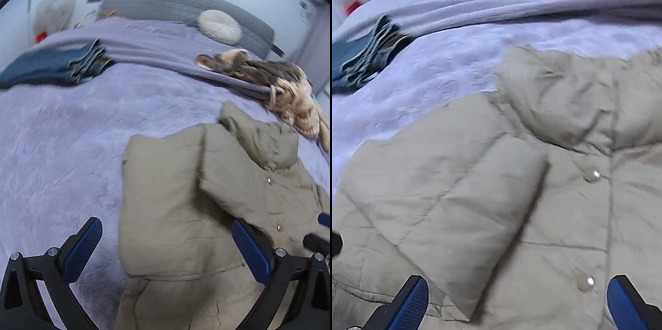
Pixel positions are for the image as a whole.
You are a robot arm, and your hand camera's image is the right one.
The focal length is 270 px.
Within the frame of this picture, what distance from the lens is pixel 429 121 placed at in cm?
29.3

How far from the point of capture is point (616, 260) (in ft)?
0.587

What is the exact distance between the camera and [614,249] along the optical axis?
18.6 centimetres

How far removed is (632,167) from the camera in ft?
0.750

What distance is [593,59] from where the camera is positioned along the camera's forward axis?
0.287m

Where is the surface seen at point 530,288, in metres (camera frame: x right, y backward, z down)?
(0.025, -0.182, 0.092)

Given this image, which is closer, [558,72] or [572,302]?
[572,302]

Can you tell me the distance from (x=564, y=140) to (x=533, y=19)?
33.7 centimetres

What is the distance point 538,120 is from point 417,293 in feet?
0.671

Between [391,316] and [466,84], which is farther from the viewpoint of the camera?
[466,84]

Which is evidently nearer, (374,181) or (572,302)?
(572,302)

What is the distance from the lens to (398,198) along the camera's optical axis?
22.8 cm

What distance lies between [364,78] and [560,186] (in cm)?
47.9

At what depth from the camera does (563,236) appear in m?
0.207

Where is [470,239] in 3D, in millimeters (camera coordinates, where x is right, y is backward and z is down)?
(-21, -197, 57)

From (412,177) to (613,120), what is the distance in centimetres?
19.9

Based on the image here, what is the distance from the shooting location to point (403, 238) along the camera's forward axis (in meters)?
0.201
